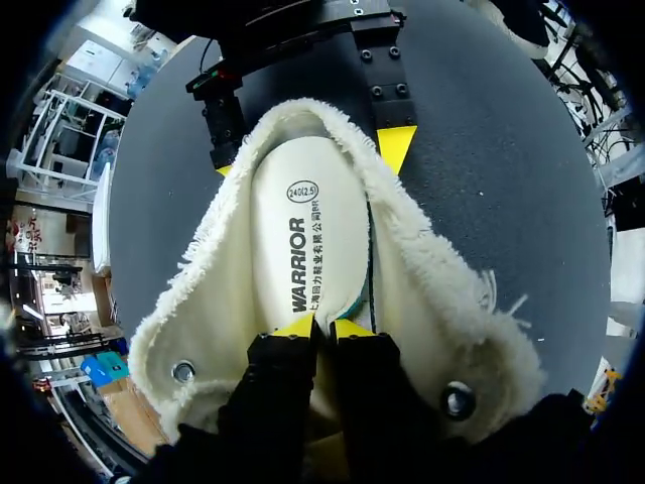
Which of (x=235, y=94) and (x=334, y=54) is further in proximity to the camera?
(x=235, y=94)

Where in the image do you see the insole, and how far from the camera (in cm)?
(323, 193), 10.0 cm

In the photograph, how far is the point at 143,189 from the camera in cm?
20.5

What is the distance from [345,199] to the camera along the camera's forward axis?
98mm

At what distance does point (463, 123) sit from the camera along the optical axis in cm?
10.6

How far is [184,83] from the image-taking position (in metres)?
0.20

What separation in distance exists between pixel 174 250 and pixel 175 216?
1.34 inches

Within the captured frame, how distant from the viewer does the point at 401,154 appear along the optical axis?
0.10m

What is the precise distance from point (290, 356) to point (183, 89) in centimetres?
34.8

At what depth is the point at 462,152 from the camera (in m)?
0.11

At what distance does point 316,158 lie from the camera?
9.9 cm

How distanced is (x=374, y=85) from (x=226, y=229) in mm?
100

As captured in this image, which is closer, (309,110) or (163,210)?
(309,110)

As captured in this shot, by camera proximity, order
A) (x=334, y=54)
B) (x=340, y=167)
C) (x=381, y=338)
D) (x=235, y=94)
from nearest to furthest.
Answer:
(x=381, y=338) → (x=340, y=167) → (x=334, y=54) → (x=235, y=94)

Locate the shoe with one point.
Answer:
(428, 292)

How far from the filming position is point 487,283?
9.8cm

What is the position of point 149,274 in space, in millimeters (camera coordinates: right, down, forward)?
(-210, 45, 189)

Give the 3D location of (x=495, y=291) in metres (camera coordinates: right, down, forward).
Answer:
(0.103, 0.033, 0.095)

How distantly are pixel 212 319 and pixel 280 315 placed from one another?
1.49 inches
